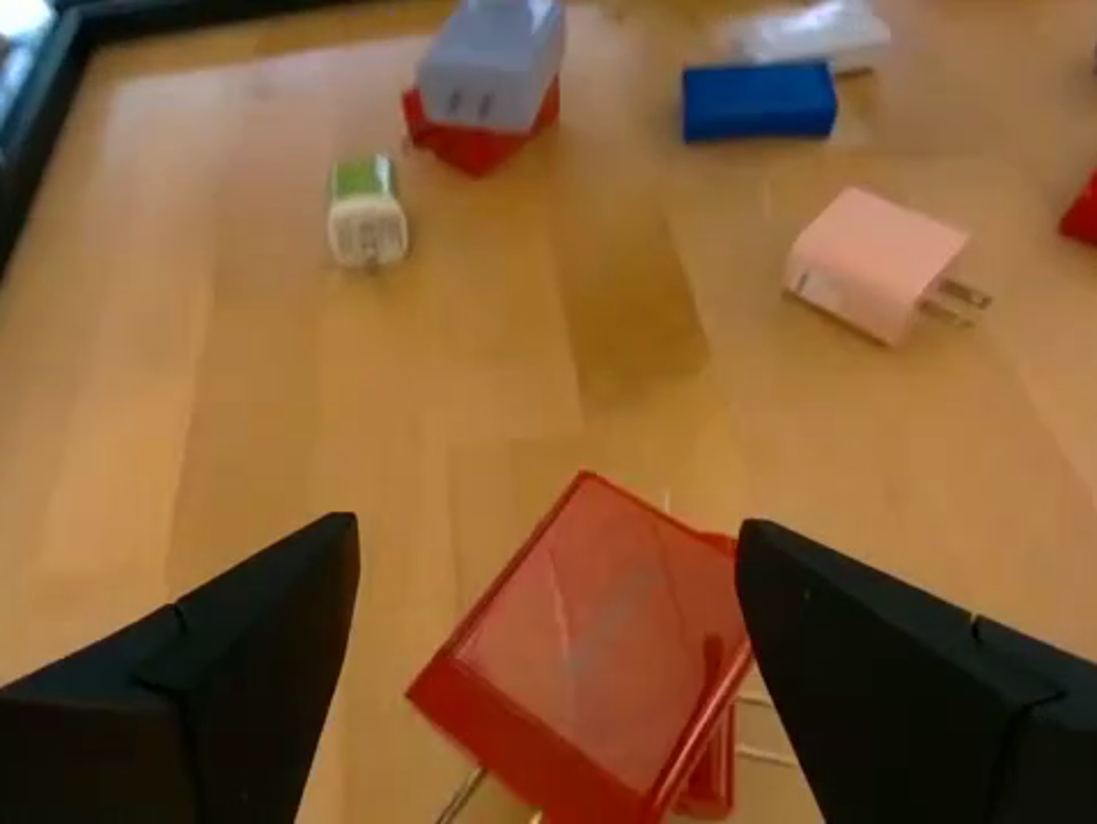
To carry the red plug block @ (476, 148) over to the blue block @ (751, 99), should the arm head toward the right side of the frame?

yes

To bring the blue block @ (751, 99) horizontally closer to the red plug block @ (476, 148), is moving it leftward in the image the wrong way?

no

